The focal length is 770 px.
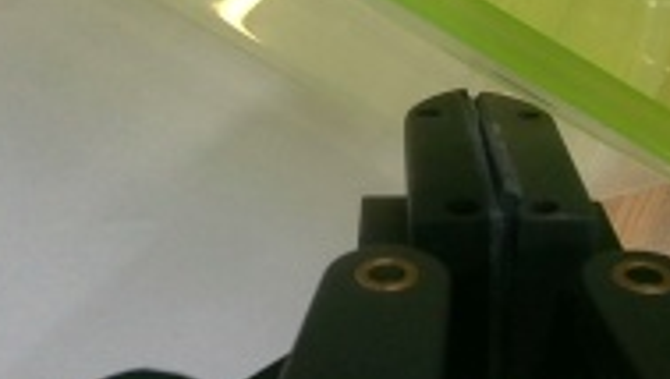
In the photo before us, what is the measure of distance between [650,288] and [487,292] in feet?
0.058

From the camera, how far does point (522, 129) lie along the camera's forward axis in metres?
0.101

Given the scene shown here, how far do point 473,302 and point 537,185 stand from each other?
15 millimetres

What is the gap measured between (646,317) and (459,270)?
0.070ft

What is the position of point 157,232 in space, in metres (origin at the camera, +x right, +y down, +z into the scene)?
(-0.028, 0.007, 0.126)

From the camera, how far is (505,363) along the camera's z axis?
3.34 inches

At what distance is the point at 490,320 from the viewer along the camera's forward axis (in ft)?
0.273

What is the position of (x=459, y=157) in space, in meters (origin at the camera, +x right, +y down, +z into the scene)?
(0.016, -0.004, 0.095)

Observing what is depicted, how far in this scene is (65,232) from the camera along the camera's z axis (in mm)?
122

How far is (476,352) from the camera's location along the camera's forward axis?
0.276 feet

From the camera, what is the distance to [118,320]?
0.119m

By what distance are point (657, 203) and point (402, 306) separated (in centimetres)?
11.8

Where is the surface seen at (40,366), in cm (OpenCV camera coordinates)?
(-4.1, 2.5, 11.4)

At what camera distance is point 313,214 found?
13.3 cm

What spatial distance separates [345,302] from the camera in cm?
7.2

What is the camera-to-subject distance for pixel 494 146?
0.320 ft

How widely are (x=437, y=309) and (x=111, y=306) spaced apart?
65 millimetres
